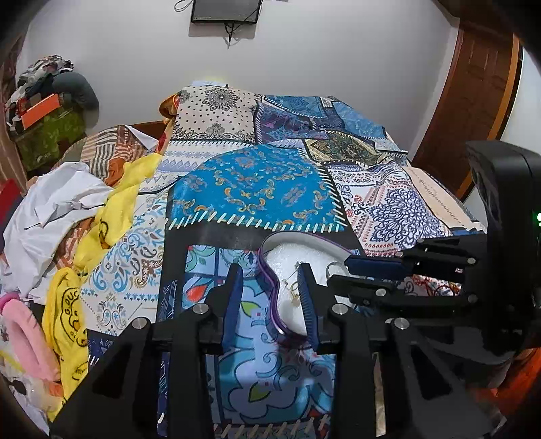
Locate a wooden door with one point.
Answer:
(473, 101)

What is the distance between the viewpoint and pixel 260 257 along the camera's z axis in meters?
0.165

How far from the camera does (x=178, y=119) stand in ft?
1.536

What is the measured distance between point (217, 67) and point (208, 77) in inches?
3.53

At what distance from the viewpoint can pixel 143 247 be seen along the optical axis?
193 mm

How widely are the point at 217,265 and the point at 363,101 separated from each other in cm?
180.6

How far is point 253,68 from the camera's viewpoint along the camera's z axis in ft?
3.666

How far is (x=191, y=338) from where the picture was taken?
61 millimetres

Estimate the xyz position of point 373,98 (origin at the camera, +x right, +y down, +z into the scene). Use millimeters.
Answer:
(873, -1017, 1407)

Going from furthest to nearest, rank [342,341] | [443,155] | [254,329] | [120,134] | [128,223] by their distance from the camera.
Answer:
[443,155] > [120,134] > [128,223] > [254,329] > [342,341]

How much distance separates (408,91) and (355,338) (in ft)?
7.159

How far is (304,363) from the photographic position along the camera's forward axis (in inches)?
5.23

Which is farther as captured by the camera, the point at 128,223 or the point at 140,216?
the point at 128,223

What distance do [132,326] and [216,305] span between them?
0.128 feet

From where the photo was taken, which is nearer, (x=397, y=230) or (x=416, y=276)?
(x=416, y=276)

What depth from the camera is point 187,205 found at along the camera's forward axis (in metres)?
0.219

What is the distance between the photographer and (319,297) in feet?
0.294

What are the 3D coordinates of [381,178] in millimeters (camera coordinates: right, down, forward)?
(193, -69, 323)
